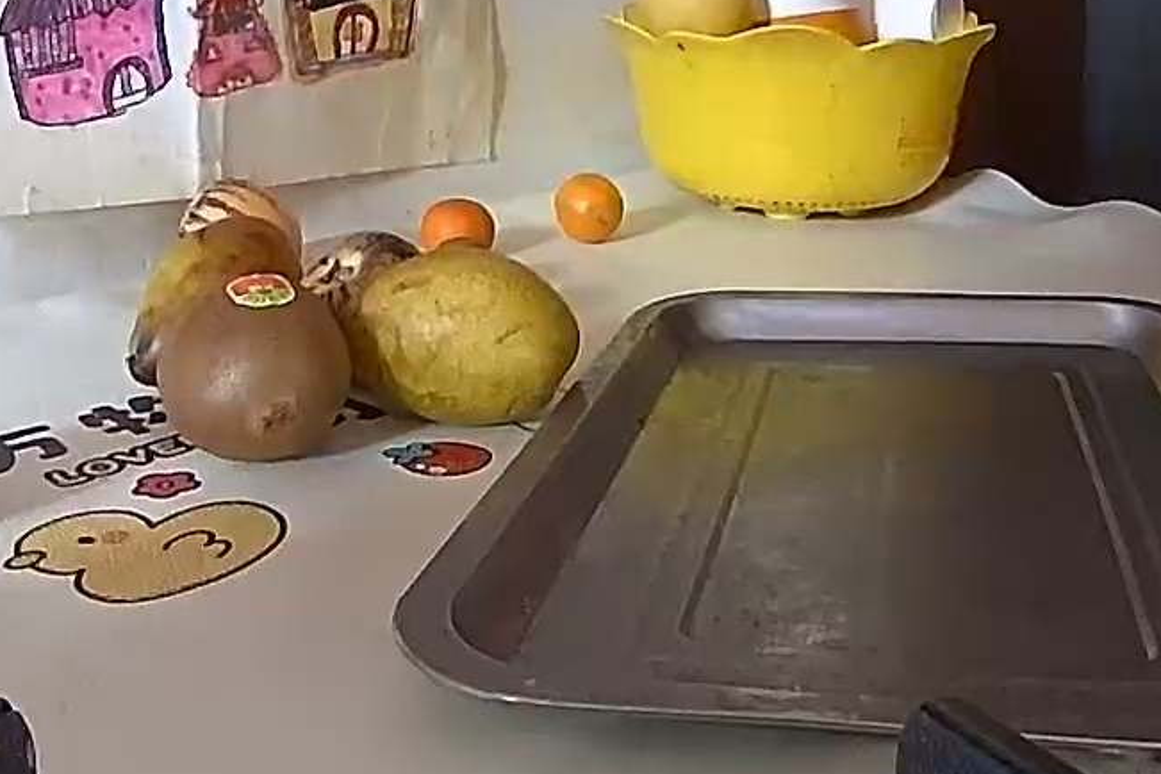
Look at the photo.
1. If a printed copy of the photo were rotated by 180 degrees once, where would the brown kiwi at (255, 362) be, left or right? Format: JSON
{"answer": "right"}
2. Suppose a toy car drives from the metal tray at (790, 509) straight to the photo's right side. Does it have to cross the middle of the photo? Format: JSON
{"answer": "no"}
3. To move the view from the yellow-green fruit at (464, 330) over to the brown kiwi, should the camera pan left or right? Format: JSON
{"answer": "left"}
